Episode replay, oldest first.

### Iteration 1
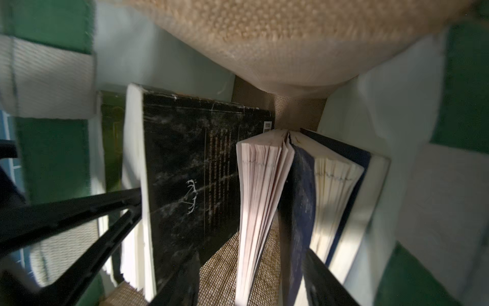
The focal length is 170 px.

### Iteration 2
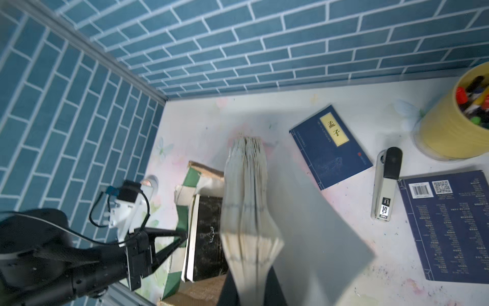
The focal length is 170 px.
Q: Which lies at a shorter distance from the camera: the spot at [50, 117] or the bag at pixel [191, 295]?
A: It's the bag at pixel [191, 295].
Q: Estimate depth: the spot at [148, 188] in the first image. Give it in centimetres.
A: Roughly 10.3 cm from the viewpoint.
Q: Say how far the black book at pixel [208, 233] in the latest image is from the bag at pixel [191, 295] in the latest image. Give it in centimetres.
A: approx 10.0 cm
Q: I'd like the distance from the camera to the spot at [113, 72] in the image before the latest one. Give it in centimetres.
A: Roughly 10.8 cm from the viewpoint.
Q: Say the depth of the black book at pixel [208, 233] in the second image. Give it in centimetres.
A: Its depth is about 34.4 cm.
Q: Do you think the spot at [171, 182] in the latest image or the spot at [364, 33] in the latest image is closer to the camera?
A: the spot at [364, 33] in the latest image
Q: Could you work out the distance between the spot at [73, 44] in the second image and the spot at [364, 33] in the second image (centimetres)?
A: Roughly 80.9 cm in a straight line.
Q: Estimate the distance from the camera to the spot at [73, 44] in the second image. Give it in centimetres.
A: It's about 52.8 cm away.
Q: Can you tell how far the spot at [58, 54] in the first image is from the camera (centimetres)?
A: Roughly 8.7 cm.
